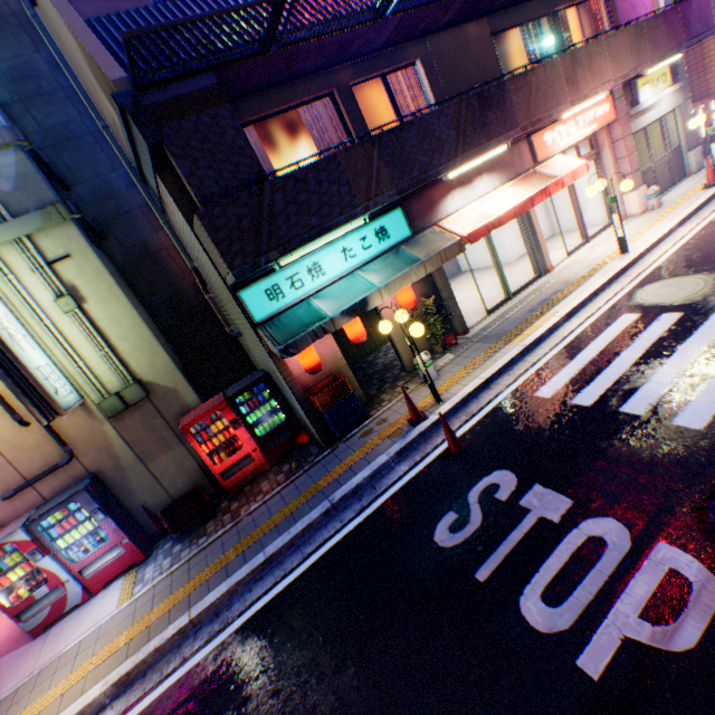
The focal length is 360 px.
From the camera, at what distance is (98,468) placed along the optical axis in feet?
26.5

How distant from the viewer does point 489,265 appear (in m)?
15.8

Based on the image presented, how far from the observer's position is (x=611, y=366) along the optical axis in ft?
21.5

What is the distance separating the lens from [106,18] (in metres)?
5.98

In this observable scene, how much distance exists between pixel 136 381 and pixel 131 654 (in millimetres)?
4915

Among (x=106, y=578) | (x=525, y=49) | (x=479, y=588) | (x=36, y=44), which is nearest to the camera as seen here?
(x=479, y=588)

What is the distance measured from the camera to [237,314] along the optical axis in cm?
825

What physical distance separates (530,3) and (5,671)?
19883mm

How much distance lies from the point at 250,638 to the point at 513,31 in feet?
53.1

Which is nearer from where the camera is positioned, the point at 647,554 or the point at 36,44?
the point at 647,554

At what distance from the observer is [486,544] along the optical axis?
4637 millimetres

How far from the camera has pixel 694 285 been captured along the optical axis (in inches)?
300

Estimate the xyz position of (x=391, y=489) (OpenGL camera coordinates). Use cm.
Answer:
(61, -237, -640)

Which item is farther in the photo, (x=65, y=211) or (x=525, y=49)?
(x=525, y=49)

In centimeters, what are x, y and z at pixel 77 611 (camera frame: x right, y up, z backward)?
(-569, -517, -727)

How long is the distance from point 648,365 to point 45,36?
12.8m

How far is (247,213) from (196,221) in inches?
36.1

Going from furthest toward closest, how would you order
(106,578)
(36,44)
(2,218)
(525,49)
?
(525,49), (36,44), (106,578), (2,218)

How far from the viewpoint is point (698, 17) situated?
11430mm

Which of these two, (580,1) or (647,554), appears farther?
(580,1)

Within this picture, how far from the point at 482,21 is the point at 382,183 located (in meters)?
6.51

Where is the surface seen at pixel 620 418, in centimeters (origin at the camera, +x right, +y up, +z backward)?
(399, -92, -542)

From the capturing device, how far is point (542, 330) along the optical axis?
855cm
